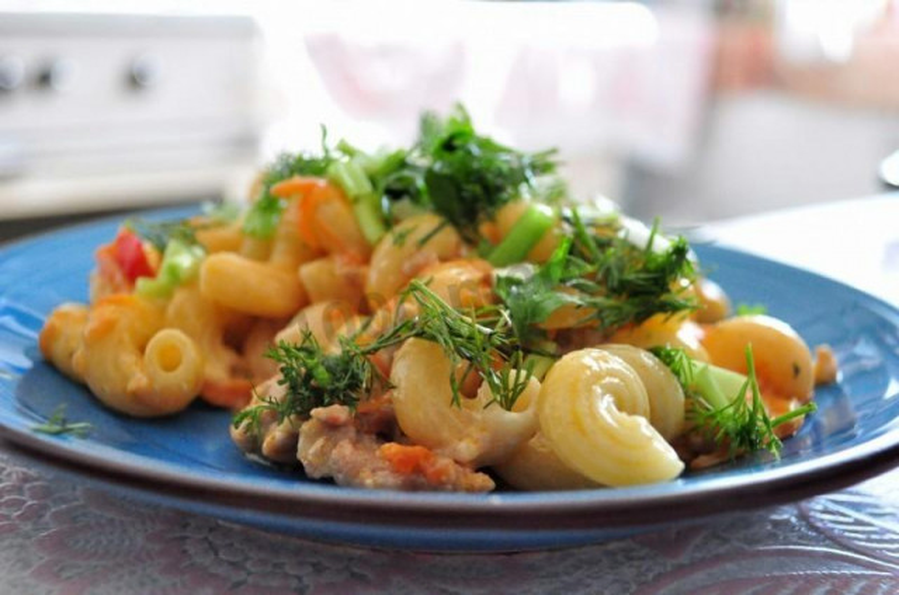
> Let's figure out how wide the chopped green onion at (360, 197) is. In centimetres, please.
0.6 cm.
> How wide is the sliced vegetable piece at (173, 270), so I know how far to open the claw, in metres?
0.009 m.
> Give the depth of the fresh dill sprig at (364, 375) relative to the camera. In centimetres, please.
36.2 cm.
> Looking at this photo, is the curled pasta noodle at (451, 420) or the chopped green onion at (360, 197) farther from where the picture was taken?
The chopped green onion.
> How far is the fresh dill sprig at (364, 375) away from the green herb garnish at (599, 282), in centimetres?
6.5 cm.
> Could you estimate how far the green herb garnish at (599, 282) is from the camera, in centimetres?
39.5 cm.
